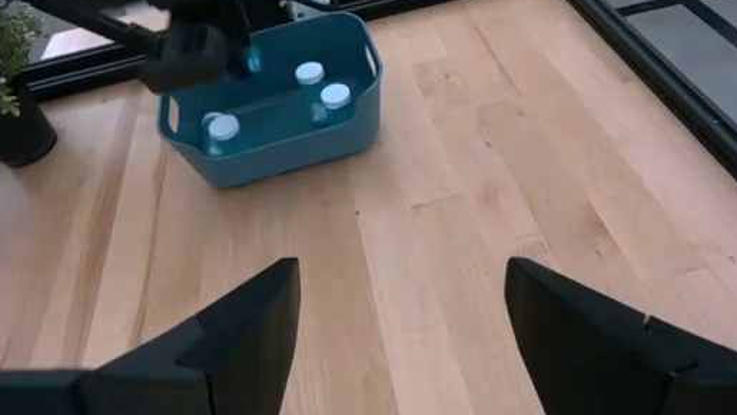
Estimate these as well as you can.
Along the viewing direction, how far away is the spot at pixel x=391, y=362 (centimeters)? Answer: ~32.2 centimeters
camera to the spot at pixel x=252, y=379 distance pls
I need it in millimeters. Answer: ~73 millimeters
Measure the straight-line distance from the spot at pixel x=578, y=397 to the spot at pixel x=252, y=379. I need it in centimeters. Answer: ~5.4 centimeters
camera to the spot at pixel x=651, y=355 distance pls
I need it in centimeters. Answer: ~6.2 centimeters
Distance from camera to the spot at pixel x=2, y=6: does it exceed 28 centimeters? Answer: yes
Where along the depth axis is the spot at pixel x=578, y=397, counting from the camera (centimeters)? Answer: ~7.9 centimeters
